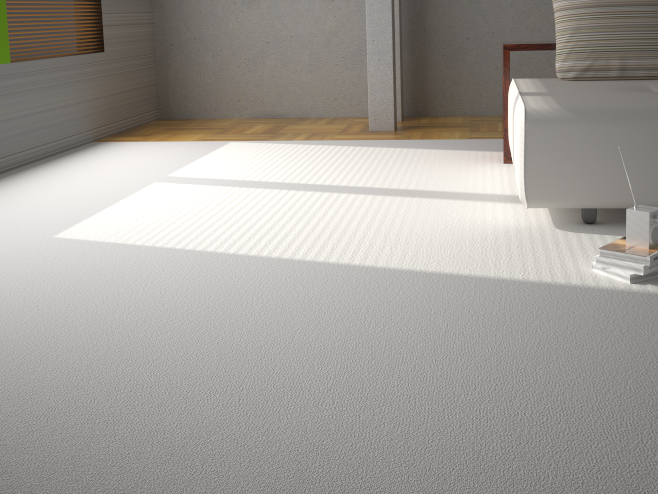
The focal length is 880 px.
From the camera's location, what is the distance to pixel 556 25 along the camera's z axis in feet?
16.0

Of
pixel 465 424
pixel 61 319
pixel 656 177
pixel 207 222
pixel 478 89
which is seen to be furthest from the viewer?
pixel 478 89

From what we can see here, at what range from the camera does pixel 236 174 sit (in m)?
5.22

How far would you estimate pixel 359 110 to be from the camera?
25.4ft

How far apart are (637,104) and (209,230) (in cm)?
191

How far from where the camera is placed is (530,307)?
2794 millimetres

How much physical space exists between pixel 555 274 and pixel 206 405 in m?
1.43

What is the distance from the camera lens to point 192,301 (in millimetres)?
2991

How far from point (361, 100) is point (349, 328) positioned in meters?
5.25

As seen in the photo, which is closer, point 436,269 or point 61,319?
point 61,319

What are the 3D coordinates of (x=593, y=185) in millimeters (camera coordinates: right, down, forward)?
(1102, -252, 3633)

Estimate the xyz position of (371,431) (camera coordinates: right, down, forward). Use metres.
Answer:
(0.10, 0.41, 2.06)

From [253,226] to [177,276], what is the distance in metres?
0.75

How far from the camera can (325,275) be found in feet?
10.5

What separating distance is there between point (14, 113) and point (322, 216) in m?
2.57

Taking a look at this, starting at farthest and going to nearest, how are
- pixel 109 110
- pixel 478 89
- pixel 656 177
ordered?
pixel 478 89 → pixel 109 110 → pixel 656 177

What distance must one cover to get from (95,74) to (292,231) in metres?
3.53

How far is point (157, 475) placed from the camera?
6.29 ft

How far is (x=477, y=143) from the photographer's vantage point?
6.06 meters

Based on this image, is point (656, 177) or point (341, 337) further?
point (656, 177)

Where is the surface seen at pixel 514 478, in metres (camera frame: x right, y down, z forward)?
(0.37, 0.46, 1.83)

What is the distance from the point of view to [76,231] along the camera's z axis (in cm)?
399

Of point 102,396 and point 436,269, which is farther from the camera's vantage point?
point 436,269
